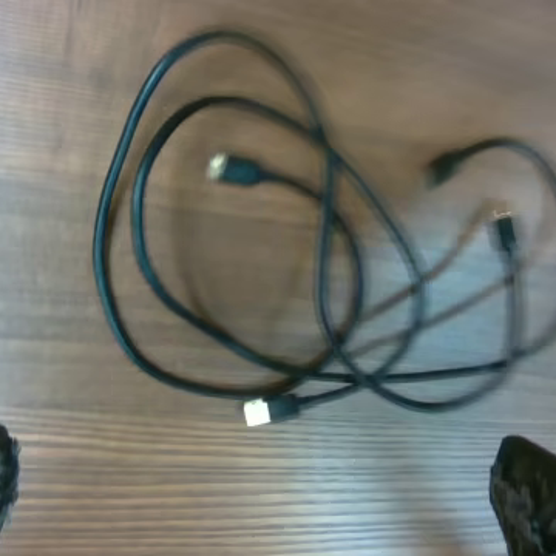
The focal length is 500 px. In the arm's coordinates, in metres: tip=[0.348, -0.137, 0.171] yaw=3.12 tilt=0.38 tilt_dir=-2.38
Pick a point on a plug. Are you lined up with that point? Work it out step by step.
Plug: pixel (278, 408)
Spot straight below the gripper: (165, 277)
Gap right in the picture ≈ 0.064 m
Gap up in the picture ≈ -0.081 m
Picture right, in the arm's axes = (cos(yaw), sin(yaw)) = (cos(3.12), sin(3.12)) = (-1.000, 0.022)
Picture up, in the arm's axes = (-sin(yaw), cos(yaw)) = (-0.022, -1.000)
Move = gap right × picture right + gap up × picture up = 0.064 × (-1.000, 0.022) + (-0.081) × (-0.022, -1.000) = (-0.062, 0.082) m
New position = tip + move = (0.348, -0.137) + (-0.062, 0.082) = (0.286, -0.055) m
Length of the move = √((-0.062)² + 0.082²) = 0.103 m
Lined up (within 0.02 m)? 0.103 ≥ 0.02, so no
